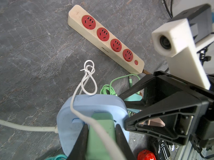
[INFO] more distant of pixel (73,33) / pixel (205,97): pixel (73,33)
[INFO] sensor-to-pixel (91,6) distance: 0.274 metres
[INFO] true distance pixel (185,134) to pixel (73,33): 0.278 metres
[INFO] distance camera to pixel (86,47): 0.242 metres
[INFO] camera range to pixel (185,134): 0.107 metres
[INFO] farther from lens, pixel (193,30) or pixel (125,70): pixel (125,70)
